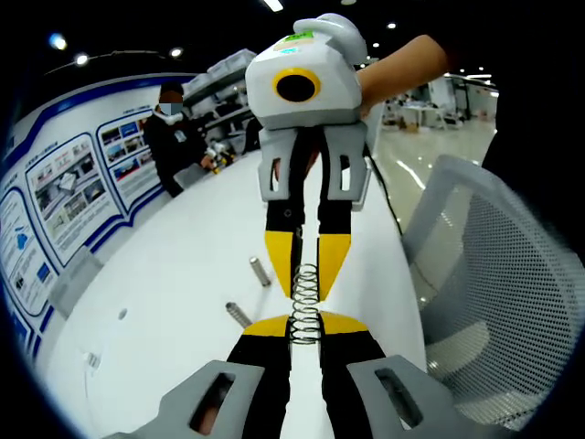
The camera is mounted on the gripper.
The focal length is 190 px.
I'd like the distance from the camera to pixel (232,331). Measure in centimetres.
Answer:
23.6 centimetres
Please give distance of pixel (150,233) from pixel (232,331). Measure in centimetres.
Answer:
74.1 centimetres
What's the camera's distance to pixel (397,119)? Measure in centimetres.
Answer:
430.8 centimetres
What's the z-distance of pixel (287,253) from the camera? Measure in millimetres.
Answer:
126 millimetres
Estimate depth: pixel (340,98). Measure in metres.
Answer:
0.100 metres
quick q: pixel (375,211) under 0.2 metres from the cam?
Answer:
no
